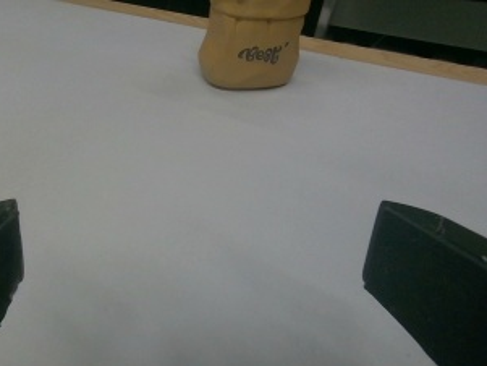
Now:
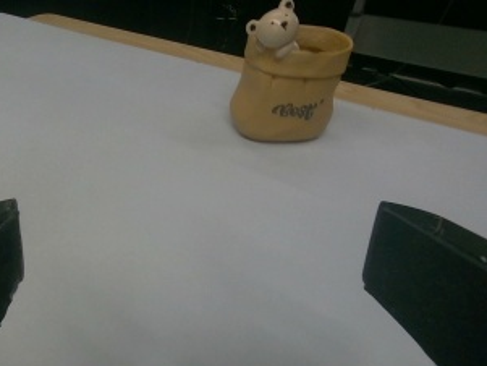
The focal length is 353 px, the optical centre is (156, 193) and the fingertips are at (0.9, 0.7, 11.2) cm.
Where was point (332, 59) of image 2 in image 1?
out of view
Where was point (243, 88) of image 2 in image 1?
[209, 35]
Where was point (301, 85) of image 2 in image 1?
[265, 26]
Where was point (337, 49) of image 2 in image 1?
out of view
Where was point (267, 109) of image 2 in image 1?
[233, 54]
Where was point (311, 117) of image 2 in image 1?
[277, 61]
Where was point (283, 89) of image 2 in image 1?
[248, 32]
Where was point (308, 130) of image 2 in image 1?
[275, 75]
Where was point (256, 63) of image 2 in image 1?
[220, 7]
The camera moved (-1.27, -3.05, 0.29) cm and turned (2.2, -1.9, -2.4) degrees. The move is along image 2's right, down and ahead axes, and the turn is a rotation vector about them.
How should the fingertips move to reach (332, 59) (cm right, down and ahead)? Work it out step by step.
Same point in image 1: out of view, so can't triangulate
Estimated depth ~ 25.2 cm
Right of the camera ~ 12.7 cm
Down from the camera ~ -9.7 cm
Offset = (right, down, depth) - fingertips = (12.7, -9.7, 25.2) - (0.9, 0.7, 11.2) = (11.8, -10.4, 14.0) cm
Between the fingers? no
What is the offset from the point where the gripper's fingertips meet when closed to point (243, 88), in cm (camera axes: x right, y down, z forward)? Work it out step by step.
Same point in image 1: (209, 35)
Lens distortion: small
With the camera's turn undone = (209, 35) rotated by (-2.2, 1.9, 2.4) degrees = (226, 53)
Parallax in y = 53 - 88 = -35 px
Pixels from centre = 53 - 193 = -140 px
Depth = (focal length * move down - pixels from centre * move ahead) / parallax = (353 * (-3.05) - (-140) * 0.29) / (-35) = (-1076.65 - (-40.6)) / (-35) = -1036.05 / (-35) = 29.6 cm
Right of the camera = (x - centre x) * depth / focal length = (243 - 156) * 29.6 / 353 = 7.3 cm
Down from the camera = (y - centre y) * depth / focal length = (88 - 193) * 29.6 / 353 = -8.8 cm
Offset = (right, down, depth) - fingertips = (7.3, -8.8, 29.6) - (0.9, 0.7, 11.2) = (6.4, -9.5, 18.4) cm
Between the fingers? no
